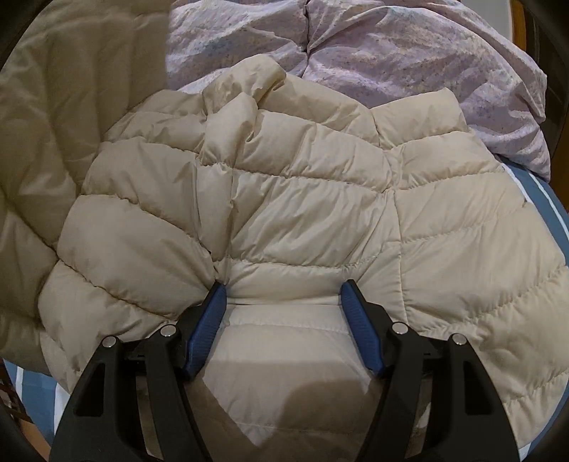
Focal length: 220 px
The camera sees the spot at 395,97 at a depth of 24.9cm.
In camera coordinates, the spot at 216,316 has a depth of 9.3cm.
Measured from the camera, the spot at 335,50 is 24.9cm away.
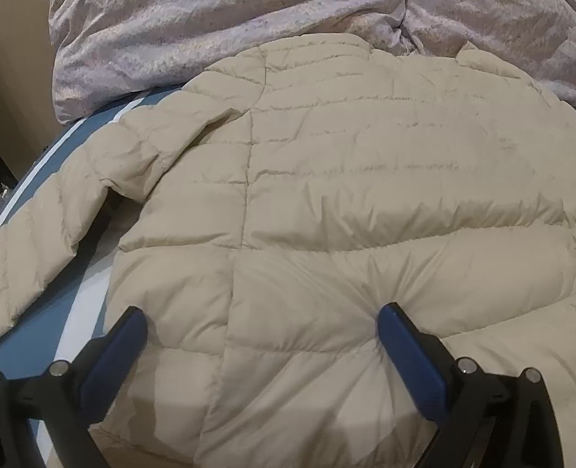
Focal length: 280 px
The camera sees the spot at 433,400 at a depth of 6.3cm.
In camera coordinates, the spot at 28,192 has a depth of 24.5cm.
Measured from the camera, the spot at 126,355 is 7.9cm away.
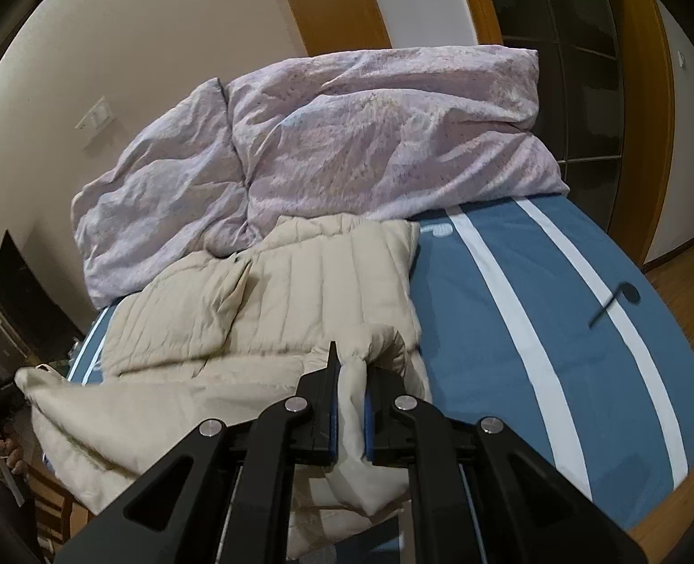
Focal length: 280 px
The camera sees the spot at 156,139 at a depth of 40.8cm.
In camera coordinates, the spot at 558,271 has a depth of 27.3cm.
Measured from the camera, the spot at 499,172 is 37.9cm away.
